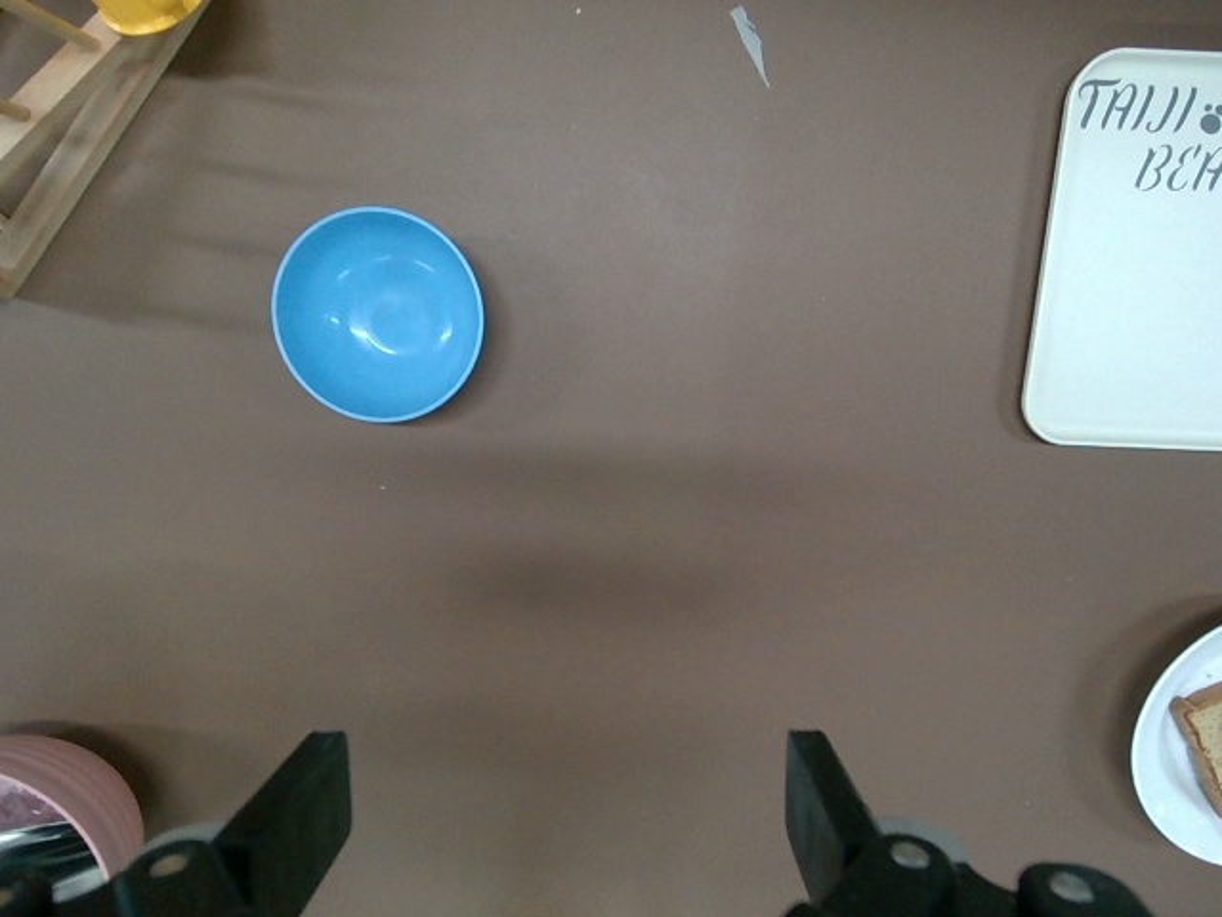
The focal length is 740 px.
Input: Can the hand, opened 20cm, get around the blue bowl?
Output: yes
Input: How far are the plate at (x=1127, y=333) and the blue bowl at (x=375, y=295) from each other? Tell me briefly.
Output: The straight-line distance between the plate at (x=1127, y=333) and the blue bowl at (x=375, y=295) is 53.0cm.
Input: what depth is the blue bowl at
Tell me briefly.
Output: The depth of the blue bowl is 50.1cm.
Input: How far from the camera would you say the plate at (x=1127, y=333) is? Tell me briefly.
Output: In camera coordinates, the plate at (x=1127, y=333) has a depth of 52.4cm.
